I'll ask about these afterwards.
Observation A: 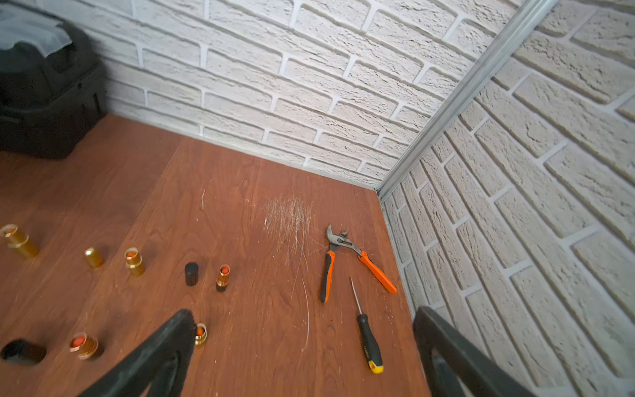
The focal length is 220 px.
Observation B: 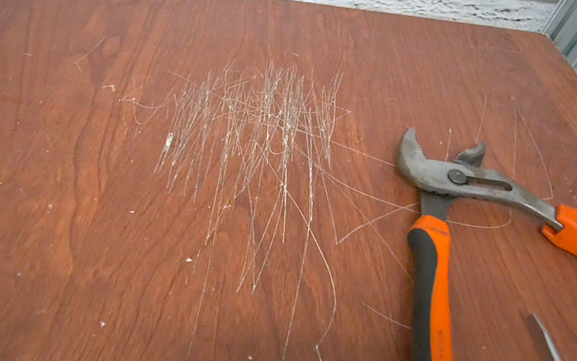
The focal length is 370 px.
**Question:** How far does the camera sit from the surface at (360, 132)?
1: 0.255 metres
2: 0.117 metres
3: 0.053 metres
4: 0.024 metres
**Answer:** 1

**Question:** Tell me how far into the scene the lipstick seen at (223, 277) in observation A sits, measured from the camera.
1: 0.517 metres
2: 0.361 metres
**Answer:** 2

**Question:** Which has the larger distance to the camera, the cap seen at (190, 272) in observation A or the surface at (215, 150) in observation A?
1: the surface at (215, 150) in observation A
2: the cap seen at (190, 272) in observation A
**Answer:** 1

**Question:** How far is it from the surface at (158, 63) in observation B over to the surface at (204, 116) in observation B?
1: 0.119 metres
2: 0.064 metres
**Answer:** 2

